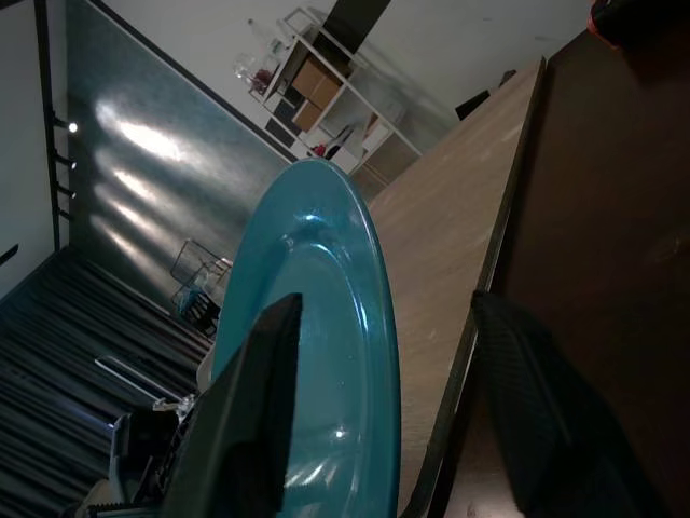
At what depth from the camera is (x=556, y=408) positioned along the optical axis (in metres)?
0.069

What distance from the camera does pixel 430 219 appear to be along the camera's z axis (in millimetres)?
566

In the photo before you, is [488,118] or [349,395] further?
[488,118]

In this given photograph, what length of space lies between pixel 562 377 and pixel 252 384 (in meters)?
0.053

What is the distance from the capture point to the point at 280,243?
241mm

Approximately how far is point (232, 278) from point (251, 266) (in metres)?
0.018

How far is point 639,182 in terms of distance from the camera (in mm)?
295

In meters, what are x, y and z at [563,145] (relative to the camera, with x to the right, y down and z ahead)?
(0.211, -0.103, 0.419)

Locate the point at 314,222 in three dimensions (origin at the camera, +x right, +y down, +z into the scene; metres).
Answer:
(-0.015, -0.014, 0.206)

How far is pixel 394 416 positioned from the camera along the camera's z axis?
101 mm

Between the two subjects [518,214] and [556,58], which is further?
[556,58]

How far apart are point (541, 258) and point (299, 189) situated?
8.45 inches

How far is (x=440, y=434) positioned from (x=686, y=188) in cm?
21.5

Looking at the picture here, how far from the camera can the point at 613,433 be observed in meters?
0.066

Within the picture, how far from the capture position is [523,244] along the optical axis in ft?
1.201

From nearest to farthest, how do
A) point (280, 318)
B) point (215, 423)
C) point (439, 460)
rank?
point (215, 423) → point (280, 318) → point (439, 460)

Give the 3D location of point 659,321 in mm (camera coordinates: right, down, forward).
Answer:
(157, 35, 216)

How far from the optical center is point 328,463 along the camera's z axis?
0.157 meters

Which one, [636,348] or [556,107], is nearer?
[636,348]

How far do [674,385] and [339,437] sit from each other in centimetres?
15.1

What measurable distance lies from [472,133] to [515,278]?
0.375 meters

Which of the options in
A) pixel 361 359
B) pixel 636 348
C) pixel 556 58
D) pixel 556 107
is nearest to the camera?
pixel 361 359

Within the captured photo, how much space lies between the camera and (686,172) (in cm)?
26.7
